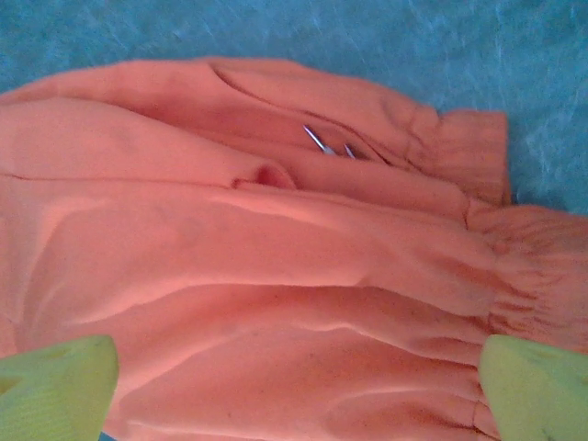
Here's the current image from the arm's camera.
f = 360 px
Distance from the end of the fingers to the orange cloth at (287, 291), please. (Unit: m) ~0.090 m
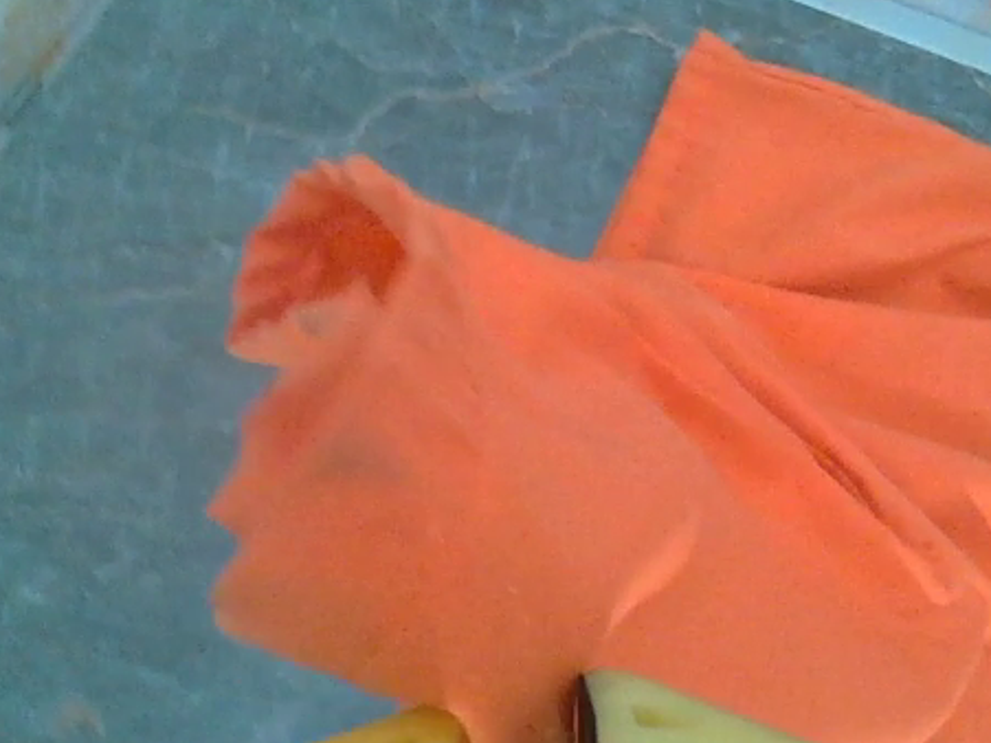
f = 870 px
Distance from the end of the fingers to the orange cloth at (853, 458), please. (Unit: m) ~0.259 m
